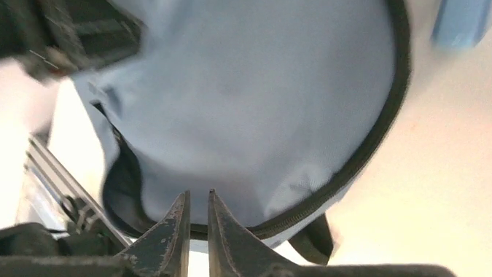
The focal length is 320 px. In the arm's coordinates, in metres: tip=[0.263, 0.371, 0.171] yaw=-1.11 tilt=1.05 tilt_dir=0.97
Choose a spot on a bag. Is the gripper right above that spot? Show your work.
Bag: pixel (248, 110)
Spot straight below the gripper: (292, 183)
Offset right in the picture ~ -0.035 m
Offset up in the picture ~ 0.055 m
Picture right, in the arm's axes = (cos(yaw), sin(yaw)) = (cos(-1.11), sin(-1.11)) = (0.445, -0.896)
Picture up, in the arm's axes = (-sin(yaw), cos(yaw)) = (0.896, 0.445)
Move = offset right * picture right + offset up * picture up = -0.035 * (0.445, -0.896) + 0.055 * (0.896, 0.445) = (0.034, 0.056) m
Target = tip + move = (0.263, 0.371) + (0.034, 0.056) = (0.297, 0.427) m
Length of the move = sqrt(0.034**2 + 0.056**2) = 0.066 m
Lined up (within 0.02 m)? 0.066 >= 0.02, so no
